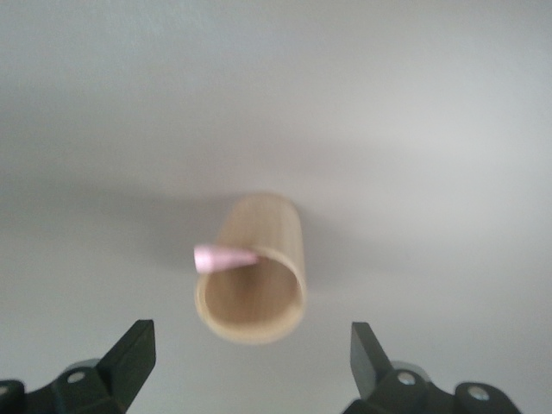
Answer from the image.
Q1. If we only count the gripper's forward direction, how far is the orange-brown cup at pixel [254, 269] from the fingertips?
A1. The orange-brown cup at pixel [254, 269]: 17.6 centimetres.

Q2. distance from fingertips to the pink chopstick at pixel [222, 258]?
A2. 8.1 centimetres away.

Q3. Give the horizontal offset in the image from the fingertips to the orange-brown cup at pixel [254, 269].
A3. 1.1 centimetres left, more or less.

